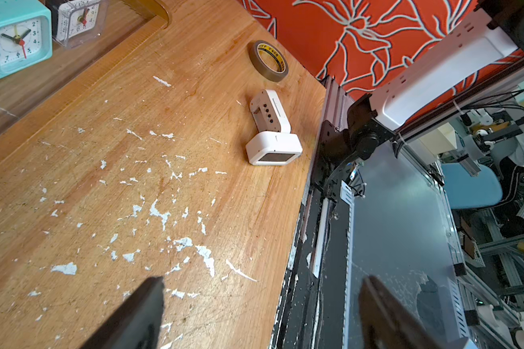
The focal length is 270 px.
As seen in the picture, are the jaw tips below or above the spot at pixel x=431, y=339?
Above.
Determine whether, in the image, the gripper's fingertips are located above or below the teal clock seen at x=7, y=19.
Below.
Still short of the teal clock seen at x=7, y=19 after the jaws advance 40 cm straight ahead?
No.
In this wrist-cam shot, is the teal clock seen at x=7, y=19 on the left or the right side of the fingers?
Left.
